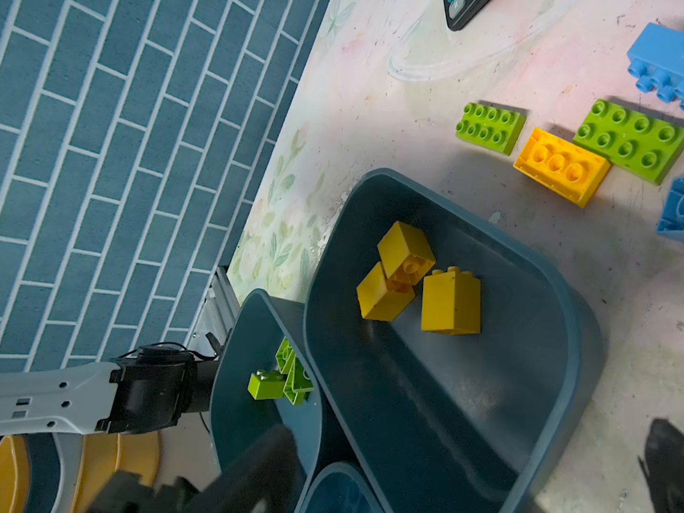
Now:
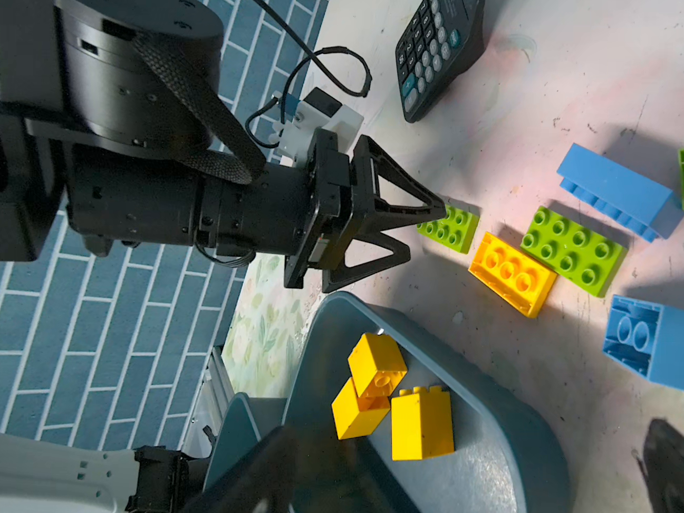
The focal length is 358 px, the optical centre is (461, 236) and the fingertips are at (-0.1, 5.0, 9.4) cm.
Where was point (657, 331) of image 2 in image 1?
out of view
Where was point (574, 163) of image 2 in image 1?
[648, 41]
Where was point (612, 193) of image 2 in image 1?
out of view
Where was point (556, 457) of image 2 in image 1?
[596, 335]
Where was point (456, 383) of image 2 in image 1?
[502, 252]
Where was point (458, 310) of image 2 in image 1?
[496, 210]
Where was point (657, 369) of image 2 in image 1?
out of view
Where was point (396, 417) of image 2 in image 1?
[429, 292]
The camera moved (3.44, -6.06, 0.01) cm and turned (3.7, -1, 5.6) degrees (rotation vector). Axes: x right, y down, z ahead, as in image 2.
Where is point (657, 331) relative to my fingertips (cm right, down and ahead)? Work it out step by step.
Match in image 1: out of view, so can't triangulate
Depth: about 15.6 cm
Right of the camera: about 8.5 cm
Down from the camera: about 3.9 cm
From the fingertips = (right, down, depth) - fingertips = (8.5, 3.9, 15.6) - (-0.1, 5.0, 9.4) = (8.6, -1.1, 6.2) cm
Between the fingers? no
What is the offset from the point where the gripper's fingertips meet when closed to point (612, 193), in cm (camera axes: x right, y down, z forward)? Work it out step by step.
Match in image 1: out of view, so can't triangulate
Depth: about 19.0 cm
Right of the camera: about 8.0 cm
Down from the camera: about -2.1 cm
From the fingertips = (right, down, depth) - fingertips = (8.0, -2.1, 19.0) - (-0.1, 5.0, 9.4) = (8.1, -7.1, 9.6) cm
Between the fingers? no
